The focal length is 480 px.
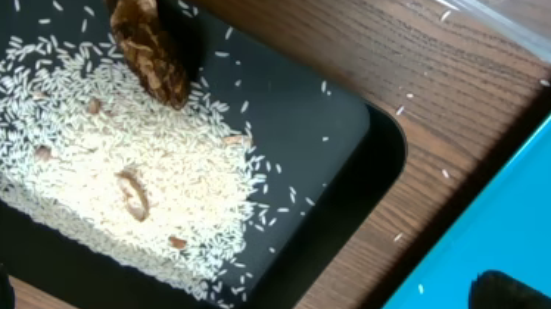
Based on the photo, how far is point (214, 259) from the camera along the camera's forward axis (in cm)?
30.3

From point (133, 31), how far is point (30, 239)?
0.155 m

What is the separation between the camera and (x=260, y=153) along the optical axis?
0.888 feet

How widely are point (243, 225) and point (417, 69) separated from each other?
133 millimetres

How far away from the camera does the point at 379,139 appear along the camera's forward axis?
0.862 feet

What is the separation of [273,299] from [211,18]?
0.172 meters

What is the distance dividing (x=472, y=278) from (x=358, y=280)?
0.067 m

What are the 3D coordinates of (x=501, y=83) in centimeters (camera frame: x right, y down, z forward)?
(11.5, -3.7, 25.1)

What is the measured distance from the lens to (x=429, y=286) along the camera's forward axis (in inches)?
12.01

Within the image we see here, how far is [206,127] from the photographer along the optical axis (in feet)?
0.867

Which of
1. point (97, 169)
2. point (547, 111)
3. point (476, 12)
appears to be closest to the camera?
point (476, 12)

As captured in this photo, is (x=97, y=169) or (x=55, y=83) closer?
(x=55, y=83)

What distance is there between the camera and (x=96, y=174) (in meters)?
0.280

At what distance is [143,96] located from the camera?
25.8cm

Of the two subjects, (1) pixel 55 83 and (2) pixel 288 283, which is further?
(2) pixel 288 283

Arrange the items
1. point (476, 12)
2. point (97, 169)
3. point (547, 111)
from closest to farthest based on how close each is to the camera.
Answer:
point (476, 12) → point (547, 111) → point (97, 169)

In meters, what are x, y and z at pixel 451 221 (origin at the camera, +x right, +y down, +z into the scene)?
(0.101, 0.038, 0.287)

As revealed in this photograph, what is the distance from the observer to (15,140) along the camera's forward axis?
0.898ft

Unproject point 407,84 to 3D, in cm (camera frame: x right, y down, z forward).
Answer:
(6.8, -3.7, 25.3)

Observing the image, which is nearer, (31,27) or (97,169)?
(31,27)

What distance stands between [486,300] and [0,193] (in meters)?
0.287

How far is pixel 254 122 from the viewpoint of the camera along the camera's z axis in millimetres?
263

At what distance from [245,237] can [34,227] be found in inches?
5.25
